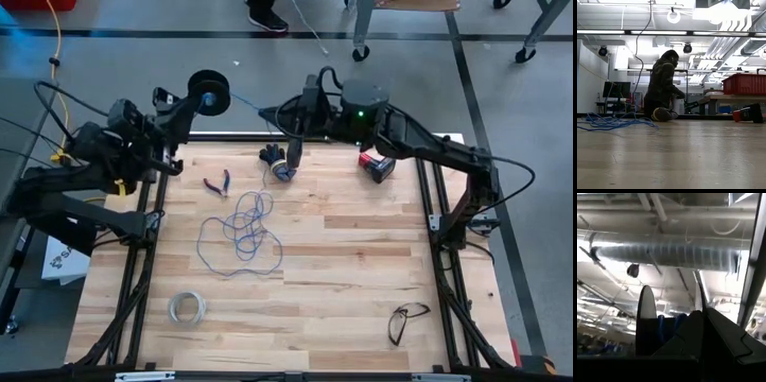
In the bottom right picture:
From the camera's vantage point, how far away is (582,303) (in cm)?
565.4

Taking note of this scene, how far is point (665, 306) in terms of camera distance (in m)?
5.640

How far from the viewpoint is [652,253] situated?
2928 millimetres

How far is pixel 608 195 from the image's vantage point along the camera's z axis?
2.547m

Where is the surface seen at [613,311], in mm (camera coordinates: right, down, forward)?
(-1553, 639, 5682)

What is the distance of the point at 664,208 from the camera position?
248.4 cm

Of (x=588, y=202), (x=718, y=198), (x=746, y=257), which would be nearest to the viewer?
(x=718, y=198)

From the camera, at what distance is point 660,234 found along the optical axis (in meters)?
2.965

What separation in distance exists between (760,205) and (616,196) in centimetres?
188.0

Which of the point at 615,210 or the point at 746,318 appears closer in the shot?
the point at 615,210

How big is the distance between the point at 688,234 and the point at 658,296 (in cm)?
267.3

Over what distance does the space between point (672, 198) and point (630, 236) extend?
4.896ft

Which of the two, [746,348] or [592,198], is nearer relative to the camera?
[746,348]

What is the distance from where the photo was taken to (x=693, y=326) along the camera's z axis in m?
0.081

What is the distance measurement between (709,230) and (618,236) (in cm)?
137.1

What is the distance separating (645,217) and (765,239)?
174.6 centimetres

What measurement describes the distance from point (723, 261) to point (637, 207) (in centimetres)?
132.4

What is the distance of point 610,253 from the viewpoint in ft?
10.571

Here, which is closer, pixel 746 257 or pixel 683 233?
pixel 746 257

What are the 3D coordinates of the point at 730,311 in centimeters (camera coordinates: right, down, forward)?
(139.6, 55.7, 474.9)

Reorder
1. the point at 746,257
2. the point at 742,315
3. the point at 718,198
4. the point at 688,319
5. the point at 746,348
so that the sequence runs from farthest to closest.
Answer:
the point at 742,315, the point at 746,257, the point at 718,198, the point at 688,319, the point at 746,348

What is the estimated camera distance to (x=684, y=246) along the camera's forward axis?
2770mm

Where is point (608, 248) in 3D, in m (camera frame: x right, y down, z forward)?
(-0.950, -0.593, 3.171)
